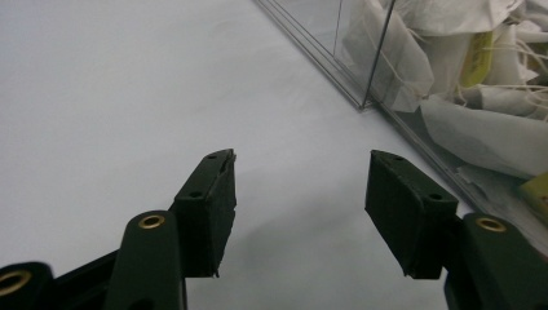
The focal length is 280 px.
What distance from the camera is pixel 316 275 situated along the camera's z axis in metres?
0.109

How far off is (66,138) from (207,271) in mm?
137

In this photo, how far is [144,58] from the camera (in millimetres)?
200

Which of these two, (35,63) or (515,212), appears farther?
(35,63)

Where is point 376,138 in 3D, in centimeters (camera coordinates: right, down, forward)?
(5.5, -0.9, 14.9)

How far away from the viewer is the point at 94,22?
23.5 centimetres

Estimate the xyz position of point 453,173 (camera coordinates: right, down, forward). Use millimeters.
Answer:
(84, 9, 130)

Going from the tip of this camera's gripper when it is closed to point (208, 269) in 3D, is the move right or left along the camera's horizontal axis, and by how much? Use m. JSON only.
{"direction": "left", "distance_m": 0.026}

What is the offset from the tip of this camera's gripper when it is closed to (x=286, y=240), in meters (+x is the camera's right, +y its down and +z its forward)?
(-0.005, 0.028, 0.004)

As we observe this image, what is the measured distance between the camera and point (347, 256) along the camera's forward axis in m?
0.113

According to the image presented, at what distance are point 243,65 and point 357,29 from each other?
0.258 feet

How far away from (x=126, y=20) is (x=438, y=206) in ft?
0.881

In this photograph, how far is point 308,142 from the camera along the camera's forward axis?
0.149 meters

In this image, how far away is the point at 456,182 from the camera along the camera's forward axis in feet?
0.421

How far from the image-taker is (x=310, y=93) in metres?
0.172

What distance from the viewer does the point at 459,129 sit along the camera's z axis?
0.365ft

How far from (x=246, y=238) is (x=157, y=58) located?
15.0 centimetres

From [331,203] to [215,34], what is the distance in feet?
0.537

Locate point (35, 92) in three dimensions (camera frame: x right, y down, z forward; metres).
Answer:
(-0.156, -0.041, 0.182)

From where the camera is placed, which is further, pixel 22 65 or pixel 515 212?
pixel 22 65

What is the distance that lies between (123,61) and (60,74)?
0.139 ft

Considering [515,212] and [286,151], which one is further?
[286,151]

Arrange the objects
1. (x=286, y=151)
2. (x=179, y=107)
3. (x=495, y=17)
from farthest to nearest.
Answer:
1. (x=179, y=107)
2. (x=286, y=151)
3. (x=495, y=17)

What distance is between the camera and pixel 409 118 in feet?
0.496

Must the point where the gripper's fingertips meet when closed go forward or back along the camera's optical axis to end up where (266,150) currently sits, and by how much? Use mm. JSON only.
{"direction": "forward", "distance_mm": 33}

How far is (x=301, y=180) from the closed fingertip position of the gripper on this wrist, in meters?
0.023

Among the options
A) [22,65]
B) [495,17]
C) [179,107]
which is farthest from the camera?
[22,65]
